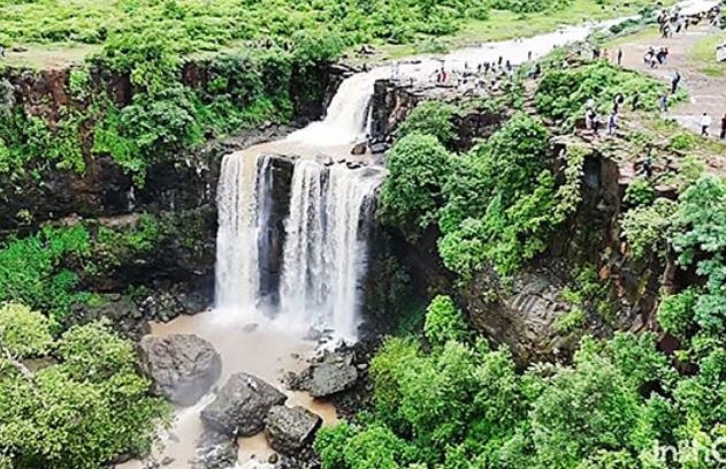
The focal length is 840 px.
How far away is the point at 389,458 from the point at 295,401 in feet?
19.8

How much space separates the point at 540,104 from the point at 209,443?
14.7m

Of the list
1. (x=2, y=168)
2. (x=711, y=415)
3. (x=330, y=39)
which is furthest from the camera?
(x=330, y=39)

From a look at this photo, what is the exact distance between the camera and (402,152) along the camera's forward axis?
26.1 meters

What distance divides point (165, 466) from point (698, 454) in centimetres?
1575

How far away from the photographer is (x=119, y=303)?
3175cm

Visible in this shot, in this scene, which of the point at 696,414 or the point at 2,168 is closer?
the point at 696,414

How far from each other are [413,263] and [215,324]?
812 cm

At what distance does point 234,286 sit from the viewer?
32.4 m

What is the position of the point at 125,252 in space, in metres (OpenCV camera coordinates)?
(-9.04, 0.70, 32.03)

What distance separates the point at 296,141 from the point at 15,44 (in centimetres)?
1284

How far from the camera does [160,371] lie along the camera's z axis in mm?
26844

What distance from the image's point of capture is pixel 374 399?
83.6 ft

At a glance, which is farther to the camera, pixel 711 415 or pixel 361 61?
pixel 361 61

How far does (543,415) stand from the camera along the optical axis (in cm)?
1571

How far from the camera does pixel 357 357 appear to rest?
28.0 m

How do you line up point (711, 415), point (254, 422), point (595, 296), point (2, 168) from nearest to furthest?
point (711, 415) → point (595, 296) → point (254, 422) → point (2, 168)

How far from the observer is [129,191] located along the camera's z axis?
109ft

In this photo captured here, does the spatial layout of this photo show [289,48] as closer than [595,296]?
No

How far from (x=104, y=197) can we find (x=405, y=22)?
63.0ft

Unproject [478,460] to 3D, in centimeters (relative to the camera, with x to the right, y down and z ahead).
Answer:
(265, 518, 1931)

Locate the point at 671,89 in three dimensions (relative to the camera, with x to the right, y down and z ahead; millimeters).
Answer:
(9877, -4644, 26906)

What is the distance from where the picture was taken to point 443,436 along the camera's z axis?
68.4 ft
